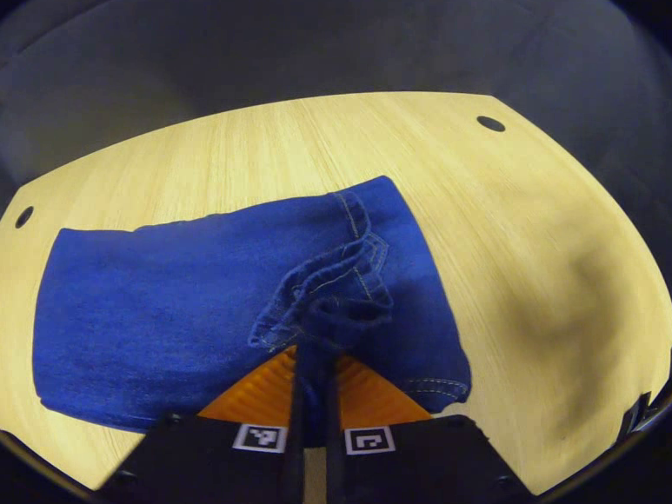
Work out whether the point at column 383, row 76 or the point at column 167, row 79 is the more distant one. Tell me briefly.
The point at column 383, row 76.
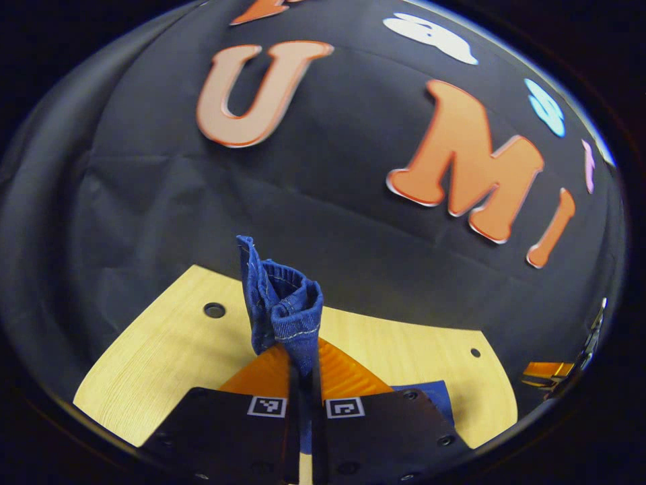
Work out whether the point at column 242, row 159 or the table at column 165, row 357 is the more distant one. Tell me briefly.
The point at column 242, row 159.
